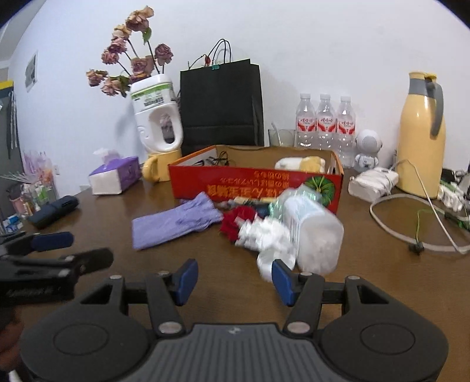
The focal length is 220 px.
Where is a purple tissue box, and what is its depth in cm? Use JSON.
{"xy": [111, 179], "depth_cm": 47.2}
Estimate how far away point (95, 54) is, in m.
0.74
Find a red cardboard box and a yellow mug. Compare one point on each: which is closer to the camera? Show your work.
Red cardboard box: pixel (250, 175), depth ≈ 36.1 cm
Yellow mug: pixel (155, 166), depth ≈ 52.6 cm
Comparison: 36.1 < 52.6
Answer: red cardboard box
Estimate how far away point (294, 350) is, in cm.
4.6
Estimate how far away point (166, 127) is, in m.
0.54
